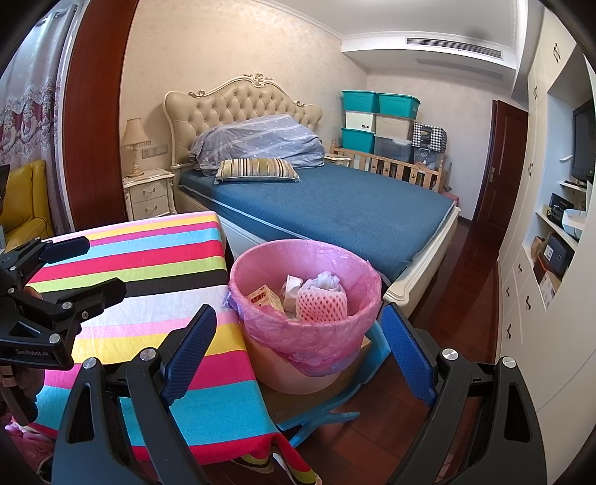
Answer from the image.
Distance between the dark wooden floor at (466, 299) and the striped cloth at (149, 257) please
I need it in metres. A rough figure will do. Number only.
2.0

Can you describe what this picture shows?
It shows a bedroom with a large bed, a bin holding some rubbish, a table with a colourful cover, built-in cabinets and black gripper parts in the foreground.

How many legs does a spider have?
A spider has eight legs.

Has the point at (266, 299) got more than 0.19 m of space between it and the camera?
yep

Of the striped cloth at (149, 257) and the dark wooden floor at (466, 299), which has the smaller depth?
striped cloth

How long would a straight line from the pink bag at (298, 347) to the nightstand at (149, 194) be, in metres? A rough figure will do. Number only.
1.8

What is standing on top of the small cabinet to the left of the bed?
It is a table lamp with a beige shade.

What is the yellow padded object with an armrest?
It is an armchair.

